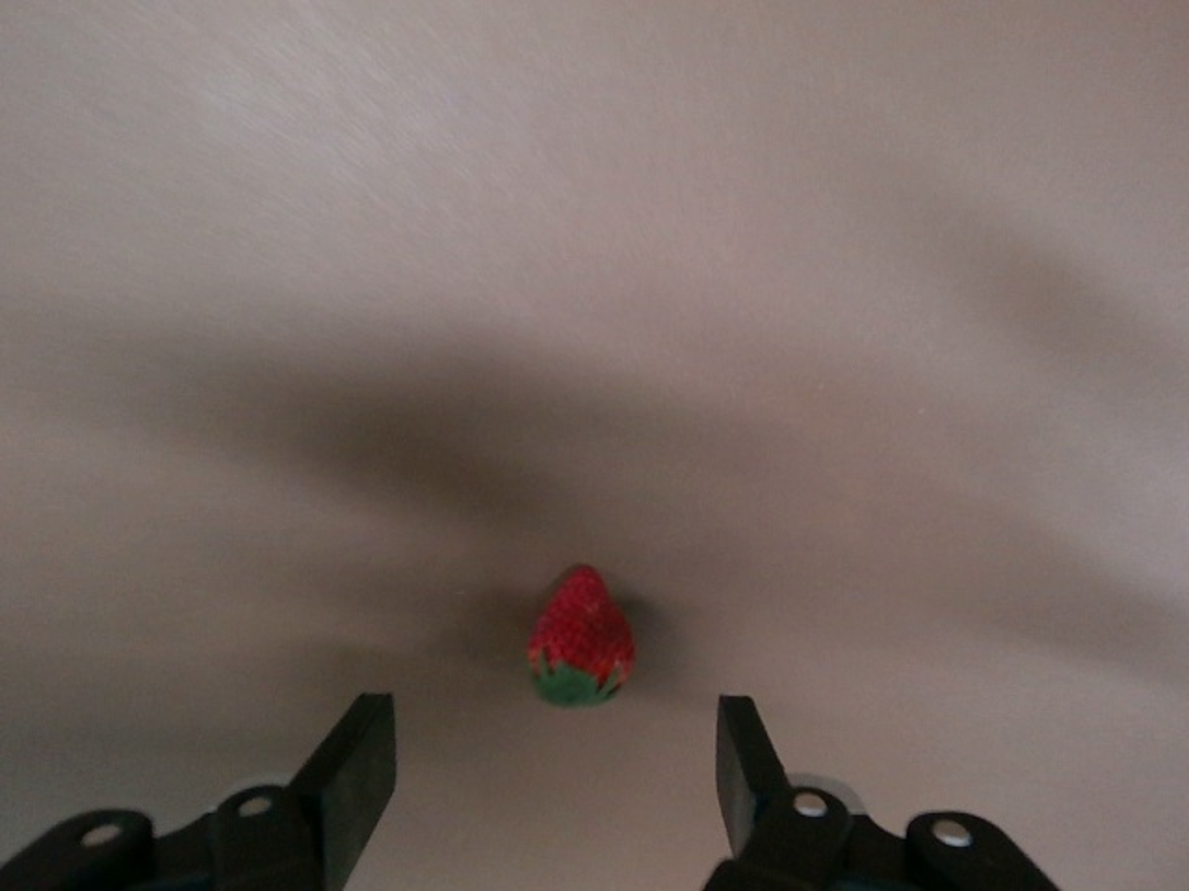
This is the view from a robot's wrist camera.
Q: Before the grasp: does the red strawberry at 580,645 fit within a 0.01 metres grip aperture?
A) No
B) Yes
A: A) No
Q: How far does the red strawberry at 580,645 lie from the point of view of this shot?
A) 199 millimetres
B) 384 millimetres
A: A) 199 millimetres
